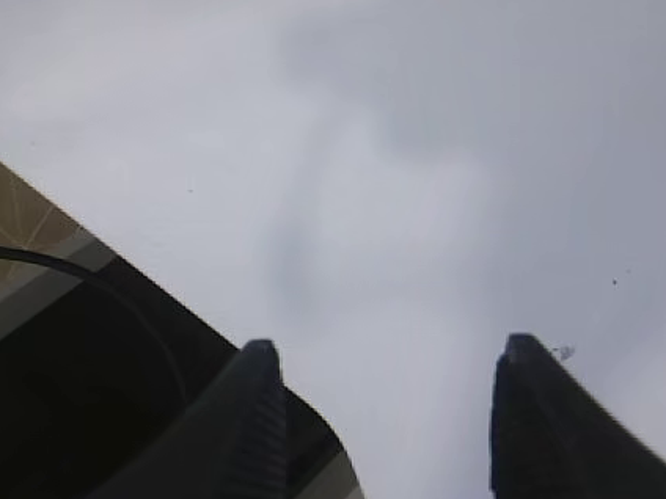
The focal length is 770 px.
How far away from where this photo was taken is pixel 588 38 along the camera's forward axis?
252 mm

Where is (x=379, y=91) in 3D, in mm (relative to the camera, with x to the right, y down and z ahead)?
(16, -56, 272)

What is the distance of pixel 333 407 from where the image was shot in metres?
0.286

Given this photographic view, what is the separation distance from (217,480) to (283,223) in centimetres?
20.6

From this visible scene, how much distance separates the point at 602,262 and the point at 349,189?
9.2 cm

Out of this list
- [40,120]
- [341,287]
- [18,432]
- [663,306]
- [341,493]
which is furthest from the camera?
[341,493]

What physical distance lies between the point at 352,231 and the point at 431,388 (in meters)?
0.063

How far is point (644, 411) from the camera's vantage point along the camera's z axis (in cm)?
25.8

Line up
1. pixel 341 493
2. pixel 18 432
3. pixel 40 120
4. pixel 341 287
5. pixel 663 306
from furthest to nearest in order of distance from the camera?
pixel 341 493
pixel 18 432
pixel 40 120
pixel 341 287
pixel 663 306

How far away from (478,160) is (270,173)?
76 mm

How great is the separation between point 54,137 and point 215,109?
66 millimetres

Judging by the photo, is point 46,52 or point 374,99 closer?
point 374,99

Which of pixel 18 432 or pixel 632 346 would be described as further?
pixel 18 432

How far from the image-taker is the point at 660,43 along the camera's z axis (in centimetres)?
24.6

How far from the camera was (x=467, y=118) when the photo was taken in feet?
0.868

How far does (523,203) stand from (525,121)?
0.028 meters

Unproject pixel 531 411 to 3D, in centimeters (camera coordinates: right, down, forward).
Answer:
(2.4, 2.0, 9.4)

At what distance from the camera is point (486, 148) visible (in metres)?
0.264

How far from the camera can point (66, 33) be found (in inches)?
11.80

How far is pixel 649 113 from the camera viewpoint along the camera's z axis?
0.816 ft

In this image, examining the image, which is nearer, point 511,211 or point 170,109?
point 511,211

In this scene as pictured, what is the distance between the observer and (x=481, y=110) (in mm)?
263

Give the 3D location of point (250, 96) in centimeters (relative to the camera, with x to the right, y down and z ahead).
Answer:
(-3.0, -5.7, 28.4)
